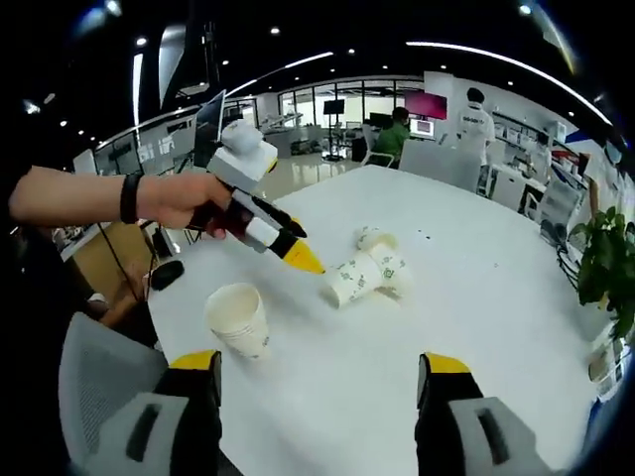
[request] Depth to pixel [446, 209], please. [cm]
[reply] About 62.8cm.
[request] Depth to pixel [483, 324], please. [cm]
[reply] About 27.2cm.
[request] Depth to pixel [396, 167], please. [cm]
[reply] About 200.5cm.
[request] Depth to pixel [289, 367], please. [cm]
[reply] About 25.9cm.
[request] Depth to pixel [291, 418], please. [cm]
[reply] About 19.9cm.
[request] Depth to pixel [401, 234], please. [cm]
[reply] About 50.7cm.
